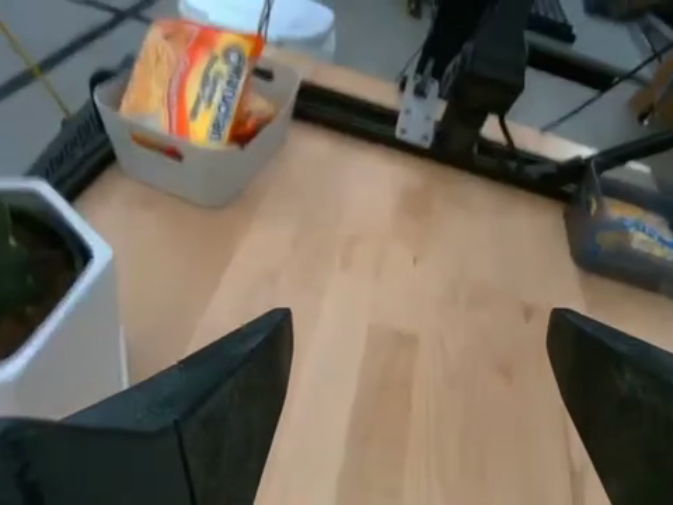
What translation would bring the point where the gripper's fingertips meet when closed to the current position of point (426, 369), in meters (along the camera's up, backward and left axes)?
(-0.082, -0.283, -0.058)

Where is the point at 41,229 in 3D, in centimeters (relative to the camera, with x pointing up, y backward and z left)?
(1.3, -26.7, 16.2)

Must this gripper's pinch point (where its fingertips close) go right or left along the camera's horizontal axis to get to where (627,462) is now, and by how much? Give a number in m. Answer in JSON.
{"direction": "right", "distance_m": 0.029}

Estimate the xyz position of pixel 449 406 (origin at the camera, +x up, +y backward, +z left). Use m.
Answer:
(-0.129, -0.371, -0.095)

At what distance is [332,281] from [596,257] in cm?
31.4

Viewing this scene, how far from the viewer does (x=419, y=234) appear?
503mm

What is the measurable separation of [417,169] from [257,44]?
0.24 metres

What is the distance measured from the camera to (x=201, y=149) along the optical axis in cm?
41.4

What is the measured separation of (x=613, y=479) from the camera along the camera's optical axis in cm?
7.7

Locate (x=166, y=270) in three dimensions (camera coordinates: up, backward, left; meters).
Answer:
(-0.015, -0.415, 0.148)

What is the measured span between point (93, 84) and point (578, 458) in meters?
0.60

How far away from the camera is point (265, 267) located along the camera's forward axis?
0.44 metres

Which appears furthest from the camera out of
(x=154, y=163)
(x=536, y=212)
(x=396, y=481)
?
(x=536, y=212)

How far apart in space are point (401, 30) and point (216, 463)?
122.40 inches

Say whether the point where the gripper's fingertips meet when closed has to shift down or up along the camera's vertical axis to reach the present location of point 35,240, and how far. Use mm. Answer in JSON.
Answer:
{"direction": "up", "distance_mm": 27}

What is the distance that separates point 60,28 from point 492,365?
8.320 ft

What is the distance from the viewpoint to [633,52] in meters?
0.87

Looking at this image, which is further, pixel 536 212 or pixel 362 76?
pixel 362 76

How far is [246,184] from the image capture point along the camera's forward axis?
1.641 feet

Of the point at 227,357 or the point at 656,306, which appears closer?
the point at 227,357

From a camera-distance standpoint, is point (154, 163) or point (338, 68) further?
point (338, 68)

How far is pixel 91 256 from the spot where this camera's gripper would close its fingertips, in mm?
203

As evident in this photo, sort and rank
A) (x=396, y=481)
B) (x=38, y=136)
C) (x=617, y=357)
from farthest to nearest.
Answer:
(x=38, y=136)
(x=396, y=481)
(x=617, y=357)

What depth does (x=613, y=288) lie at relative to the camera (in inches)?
19.82

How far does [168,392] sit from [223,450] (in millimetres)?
14

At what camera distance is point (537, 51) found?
81.7 cm

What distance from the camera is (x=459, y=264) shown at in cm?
48.4
